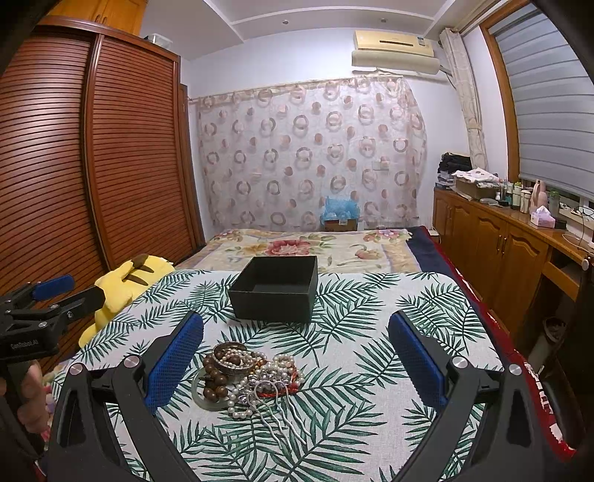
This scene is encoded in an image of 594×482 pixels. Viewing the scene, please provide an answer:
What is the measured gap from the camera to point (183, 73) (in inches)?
72.53

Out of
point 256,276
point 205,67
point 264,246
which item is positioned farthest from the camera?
point 205,67

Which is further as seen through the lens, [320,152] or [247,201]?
[247,201]

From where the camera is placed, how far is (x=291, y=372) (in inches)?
9.65

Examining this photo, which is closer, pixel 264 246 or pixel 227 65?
pixel 264 246

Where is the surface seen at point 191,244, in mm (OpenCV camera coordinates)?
(-707, -38, 1439)

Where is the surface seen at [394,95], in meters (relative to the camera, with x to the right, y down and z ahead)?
(0.940, -1.489, 1.668)

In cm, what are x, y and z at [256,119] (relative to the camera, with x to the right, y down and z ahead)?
(-38.5, -129.4, 196.7)

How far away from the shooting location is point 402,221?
2098 mm

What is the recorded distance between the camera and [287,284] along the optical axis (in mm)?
447

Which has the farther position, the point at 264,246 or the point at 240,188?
the point at 240,188

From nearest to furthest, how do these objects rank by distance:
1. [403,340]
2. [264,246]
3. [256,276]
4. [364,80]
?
[403,340] → [256,276] → [264,246] → [364,80]

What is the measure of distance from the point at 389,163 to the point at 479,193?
3.059 feet

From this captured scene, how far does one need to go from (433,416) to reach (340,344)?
0.534ft

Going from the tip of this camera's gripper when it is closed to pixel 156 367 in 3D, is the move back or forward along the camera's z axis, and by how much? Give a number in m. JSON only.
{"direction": "back", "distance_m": 0.064}

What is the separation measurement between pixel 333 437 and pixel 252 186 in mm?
2275

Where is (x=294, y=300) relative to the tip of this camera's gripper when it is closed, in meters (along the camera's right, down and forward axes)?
(-0.002, 0.035, 0.194)

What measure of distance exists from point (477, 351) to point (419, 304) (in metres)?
0.138

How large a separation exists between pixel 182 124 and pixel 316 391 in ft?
5.327

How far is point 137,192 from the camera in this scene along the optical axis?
0.937m

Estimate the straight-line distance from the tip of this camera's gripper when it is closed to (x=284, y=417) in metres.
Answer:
0.152

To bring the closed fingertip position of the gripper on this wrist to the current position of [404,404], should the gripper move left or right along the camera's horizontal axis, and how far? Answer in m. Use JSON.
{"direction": "right", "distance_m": 0.117}

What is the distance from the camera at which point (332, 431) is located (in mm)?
173

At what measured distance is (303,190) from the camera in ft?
7.171

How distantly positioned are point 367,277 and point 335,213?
5.754ft

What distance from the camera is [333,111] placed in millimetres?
1851

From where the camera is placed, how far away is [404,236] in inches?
53.75
